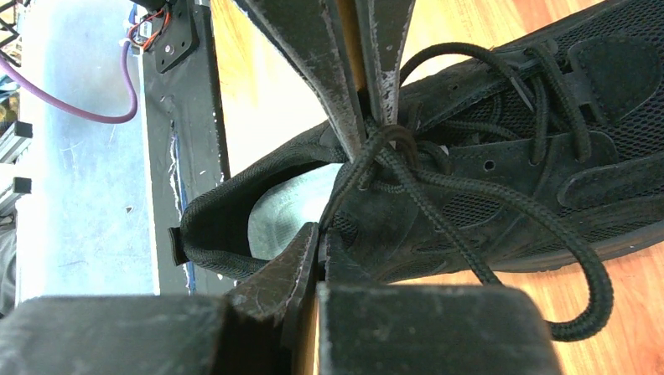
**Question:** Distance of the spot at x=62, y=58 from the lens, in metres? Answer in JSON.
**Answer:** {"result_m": 0.629}

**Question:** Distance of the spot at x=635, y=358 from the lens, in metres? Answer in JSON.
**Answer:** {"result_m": 0.162}

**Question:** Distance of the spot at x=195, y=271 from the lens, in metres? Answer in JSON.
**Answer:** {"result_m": 0.353}

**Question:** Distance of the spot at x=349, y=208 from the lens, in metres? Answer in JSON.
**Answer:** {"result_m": 0.141}

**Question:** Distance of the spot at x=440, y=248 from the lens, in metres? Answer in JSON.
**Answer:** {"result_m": 0.148}

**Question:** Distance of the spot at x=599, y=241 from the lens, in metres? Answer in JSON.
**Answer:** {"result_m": 0.147}

